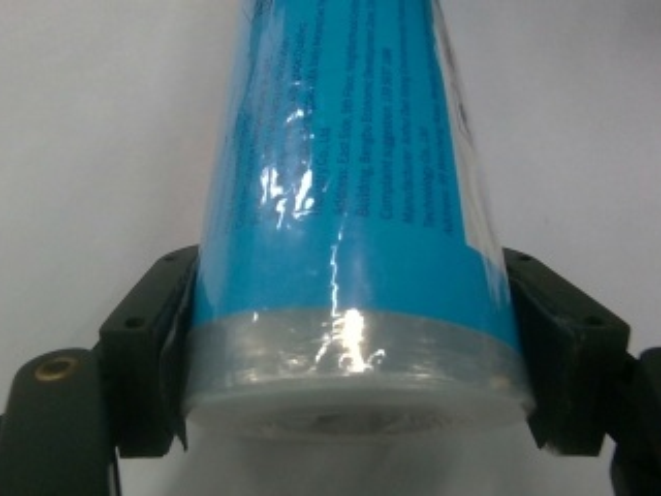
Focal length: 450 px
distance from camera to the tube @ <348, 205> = 6.0 centimeters.
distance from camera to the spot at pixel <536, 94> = 17.2 centimeters.
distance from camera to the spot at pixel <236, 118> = 7.8 centimeters.
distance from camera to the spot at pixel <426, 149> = 6.7 centimeters.
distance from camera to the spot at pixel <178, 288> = 7.0 centimeters.
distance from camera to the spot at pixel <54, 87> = 14.9 centimeters.
